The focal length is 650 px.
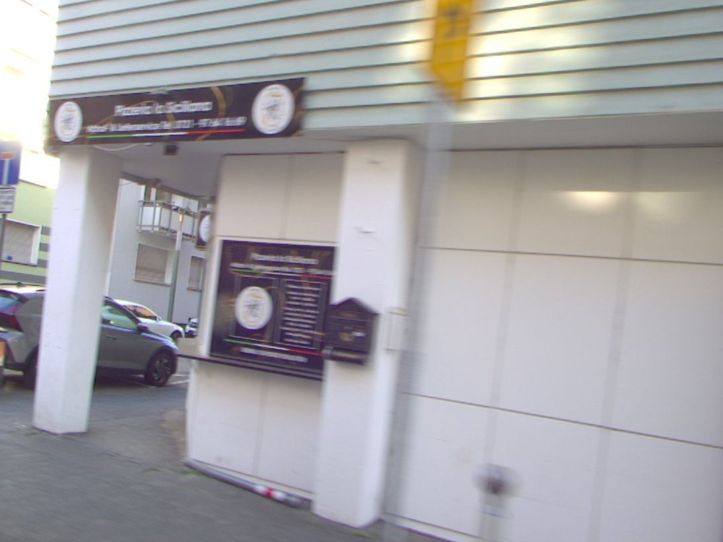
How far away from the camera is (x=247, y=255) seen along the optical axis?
239 inches

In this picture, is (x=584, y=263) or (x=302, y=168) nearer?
(x=584, y=263)

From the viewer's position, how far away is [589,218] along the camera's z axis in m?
4.97

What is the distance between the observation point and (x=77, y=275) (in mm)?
6479

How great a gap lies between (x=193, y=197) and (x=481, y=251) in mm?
5026

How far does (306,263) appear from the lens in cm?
581

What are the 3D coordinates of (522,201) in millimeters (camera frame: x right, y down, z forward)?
(1210, -499, 5176)

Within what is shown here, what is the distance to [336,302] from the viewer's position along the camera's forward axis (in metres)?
5.23

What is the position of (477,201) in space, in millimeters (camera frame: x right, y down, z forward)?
(862, -498, 5096)

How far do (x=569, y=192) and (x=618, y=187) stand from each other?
1.06ft

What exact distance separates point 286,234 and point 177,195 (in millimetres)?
3290

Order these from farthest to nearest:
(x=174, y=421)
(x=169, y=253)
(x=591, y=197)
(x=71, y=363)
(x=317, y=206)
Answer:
(x=169, y=253) → (x=174, y=421) → (x=71, y=363) → (x=317, y=206) → (x=591, y=197)

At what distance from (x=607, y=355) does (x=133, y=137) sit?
14.5 ft

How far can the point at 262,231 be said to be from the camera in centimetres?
606

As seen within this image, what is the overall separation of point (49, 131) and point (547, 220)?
4.95 metres

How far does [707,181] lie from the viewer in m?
4.71

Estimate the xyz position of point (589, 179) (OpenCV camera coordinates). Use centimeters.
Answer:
(164, -63, 501)

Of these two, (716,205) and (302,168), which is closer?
(716,205)

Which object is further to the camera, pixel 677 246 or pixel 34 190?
pixel 34 190

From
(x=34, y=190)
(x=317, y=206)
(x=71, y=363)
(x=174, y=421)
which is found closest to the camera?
(x=317, y=206)

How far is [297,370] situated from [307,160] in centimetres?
182

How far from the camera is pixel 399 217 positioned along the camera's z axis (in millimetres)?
5108

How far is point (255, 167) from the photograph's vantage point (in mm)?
6167
